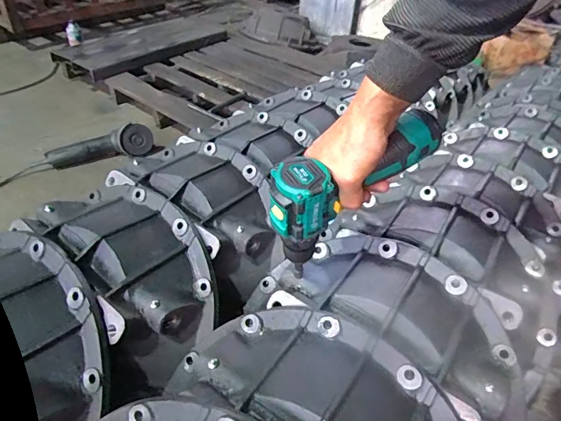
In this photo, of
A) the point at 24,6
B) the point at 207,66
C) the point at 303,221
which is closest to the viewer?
the point at 303,221

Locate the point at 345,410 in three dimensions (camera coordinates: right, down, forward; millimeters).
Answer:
(64, 195, 402)

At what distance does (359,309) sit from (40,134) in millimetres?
1216

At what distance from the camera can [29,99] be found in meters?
1.44

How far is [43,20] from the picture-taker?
1.82 m

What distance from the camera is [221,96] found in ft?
4.95

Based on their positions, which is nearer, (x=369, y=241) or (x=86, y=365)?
(x=86, y=365)

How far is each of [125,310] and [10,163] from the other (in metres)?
0.91

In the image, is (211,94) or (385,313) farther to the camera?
(211,94)

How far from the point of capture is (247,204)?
670mm

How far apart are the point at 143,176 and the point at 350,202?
40.4 cm

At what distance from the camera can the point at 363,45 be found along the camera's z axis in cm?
186.0

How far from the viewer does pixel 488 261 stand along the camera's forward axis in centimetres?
58.5

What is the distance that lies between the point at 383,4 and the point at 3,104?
1605 millimetres

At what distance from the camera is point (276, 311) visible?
1.641ft

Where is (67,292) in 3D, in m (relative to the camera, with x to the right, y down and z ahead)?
(-0.258, 0.100, 0.501)

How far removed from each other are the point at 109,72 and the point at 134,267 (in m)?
1.14

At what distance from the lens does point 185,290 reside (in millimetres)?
566

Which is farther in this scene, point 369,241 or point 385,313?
point 369,241

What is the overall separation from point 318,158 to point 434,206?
31.0 cm

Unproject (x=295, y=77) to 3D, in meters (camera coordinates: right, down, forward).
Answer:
(0.060, -0.536, 1.659)

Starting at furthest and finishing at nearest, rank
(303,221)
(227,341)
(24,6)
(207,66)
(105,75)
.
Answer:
1. (24,6)
2. (207,66)
3. (105,75)
4. (227,341)
5. (303,221)

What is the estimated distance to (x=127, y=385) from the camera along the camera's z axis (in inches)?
20.65
